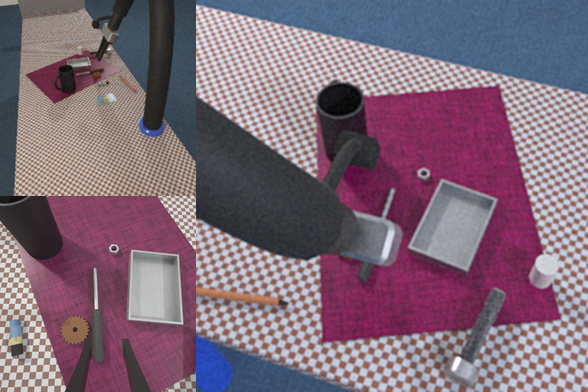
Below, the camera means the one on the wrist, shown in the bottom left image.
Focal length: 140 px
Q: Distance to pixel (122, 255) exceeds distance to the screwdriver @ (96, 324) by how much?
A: 4.8 cm.
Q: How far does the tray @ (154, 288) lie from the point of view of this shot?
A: 23.9 cm.
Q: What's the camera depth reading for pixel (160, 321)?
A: 20.9 cm.
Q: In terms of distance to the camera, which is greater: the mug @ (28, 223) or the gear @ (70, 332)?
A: The gear.
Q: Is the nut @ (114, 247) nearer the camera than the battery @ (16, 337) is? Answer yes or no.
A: No.
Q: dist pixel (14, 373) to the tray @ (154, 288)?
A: 24.9 cm.
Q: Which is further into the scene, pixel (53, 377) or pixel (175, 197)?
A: Pixel (175, 197).
